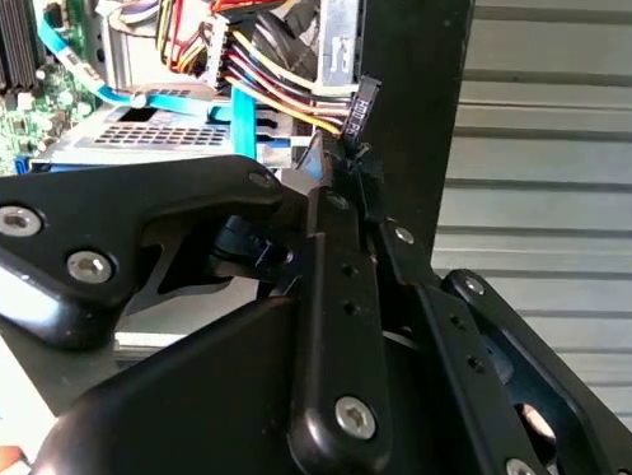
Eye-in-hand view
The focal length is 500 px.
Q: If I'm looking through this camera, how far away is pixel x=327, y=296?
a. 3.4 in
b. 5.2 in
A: a
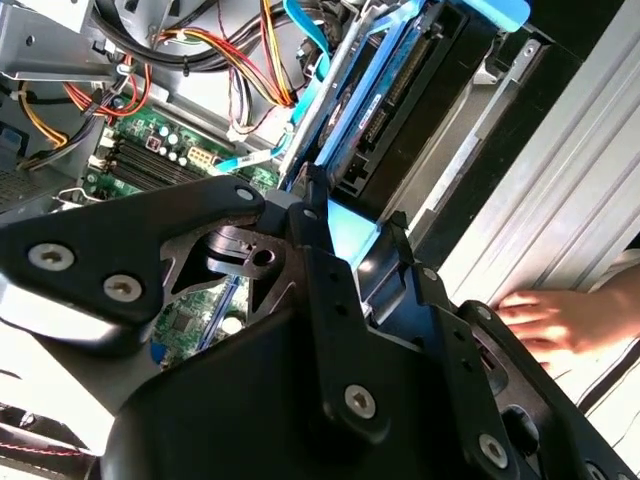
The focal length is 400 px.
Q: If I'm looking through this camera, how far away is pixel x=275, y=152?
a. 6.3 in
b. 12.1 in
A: b
